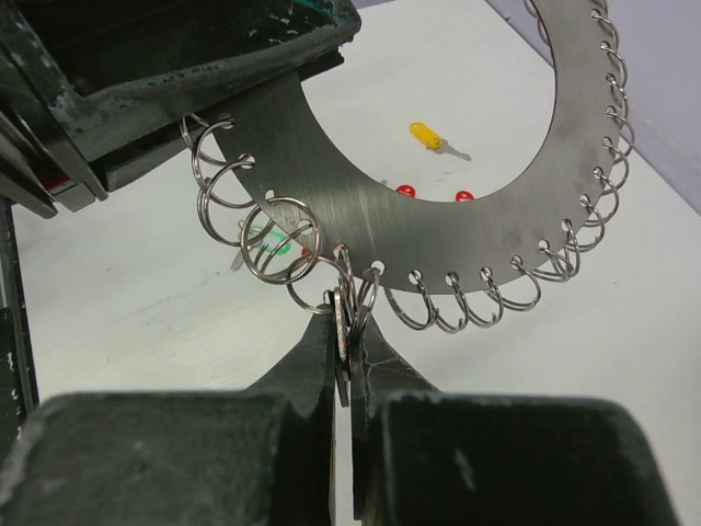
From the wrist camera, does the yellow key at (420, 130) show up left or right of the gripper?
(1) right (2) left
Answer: 1
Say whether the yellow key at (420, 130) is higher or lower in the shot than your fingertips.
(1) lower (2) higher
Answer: 2
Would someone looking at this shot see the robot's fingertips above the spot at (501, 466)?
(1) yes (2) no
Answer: 1
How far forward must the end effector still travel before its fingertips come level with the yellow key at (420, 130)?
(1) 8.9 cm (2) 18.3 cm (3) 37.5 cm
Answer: 3
